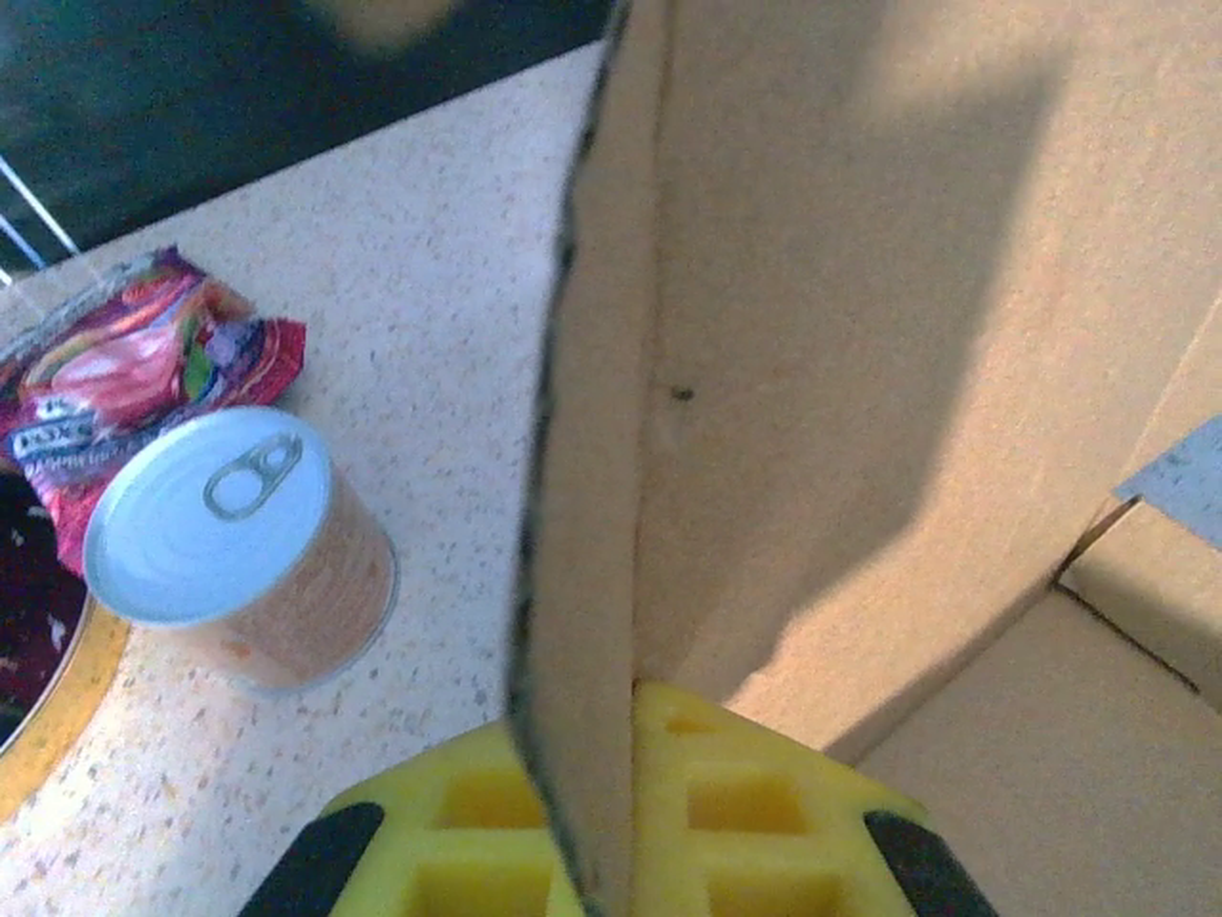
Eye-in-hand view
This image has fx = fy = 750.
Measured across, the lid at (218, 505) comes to 7.4 centimeters.
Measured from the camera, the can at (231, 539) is 21.6 centimeters away.
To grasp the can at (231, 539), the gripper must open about 9.5 centimeters.
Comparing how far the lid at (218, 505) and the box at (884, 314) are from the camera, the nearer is the box.
